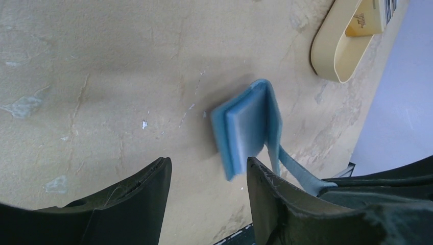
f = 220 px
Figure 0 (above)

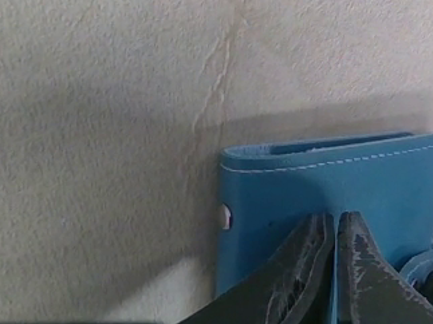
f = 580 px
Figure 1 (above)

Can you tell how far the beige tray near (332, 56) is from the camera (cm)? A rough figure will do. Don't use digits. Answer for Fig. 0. thirty-two centimetres
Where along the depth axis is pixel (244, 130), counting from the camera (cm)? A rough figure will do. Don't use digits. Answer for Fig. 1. fifteen centimetres
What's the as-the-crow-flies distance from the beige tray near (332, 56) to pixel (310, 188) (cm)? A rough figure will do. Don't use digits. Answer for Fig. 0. twenty-two centimetres
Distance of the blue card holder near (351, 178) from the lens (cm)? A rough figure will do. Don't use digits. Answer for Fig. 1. fifteen centimetres
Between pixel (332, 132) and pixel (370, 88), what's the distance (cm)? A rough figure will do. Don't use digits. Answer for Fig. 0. nineteen centimetres
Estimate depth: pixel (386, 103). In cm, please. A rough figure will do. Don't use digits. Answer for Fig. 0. sixty-four centimetres
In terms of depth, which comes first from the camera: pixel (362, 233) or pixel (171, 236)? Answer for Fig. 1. pixel (362, 233)
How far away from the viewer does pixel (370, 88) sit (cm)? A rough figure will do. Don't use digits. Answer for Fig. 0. sixty centimetres
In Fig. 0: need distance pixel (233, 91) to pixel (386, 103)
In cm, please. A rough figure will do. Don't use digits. sixty-one centimetres
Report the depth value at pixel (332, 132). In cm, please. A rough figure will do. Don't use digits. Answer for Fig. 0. fifty-three centimetres
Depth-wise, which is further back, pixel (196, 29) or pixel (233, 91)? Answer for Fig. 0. pixel (233, 91)
